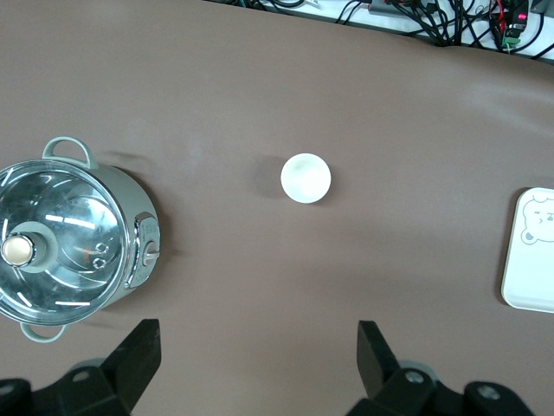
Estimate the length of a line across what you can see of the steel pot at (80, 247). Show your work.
True size ≈ 23.0 cm
Edge pixels: (17, 163), (106, 304)
Apparent size = √((106 - 17)² + (304 - 163)²) = 167 px
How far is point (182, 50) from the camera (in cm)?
59.2
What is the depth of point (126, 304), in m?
0.619
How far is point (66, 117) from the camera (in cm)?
60.0
